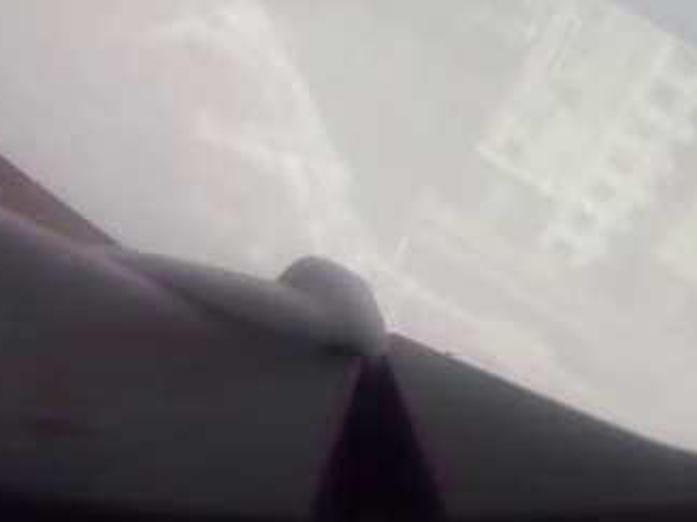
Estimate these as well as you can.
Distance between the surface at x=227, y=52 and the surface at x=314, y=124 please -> 8.0 centimeters
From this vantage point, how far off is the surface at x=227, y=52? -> 48.6 centimeters
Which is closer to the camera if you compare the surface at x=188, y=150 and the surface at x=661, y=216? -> The surface at x=661, y=216
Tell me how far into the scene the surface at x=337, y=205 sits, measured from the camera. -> 50.6 centimeters
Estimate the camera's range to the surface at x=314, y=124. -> 48.5 centimeters
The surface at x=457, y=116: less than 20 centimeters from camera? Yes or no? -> No
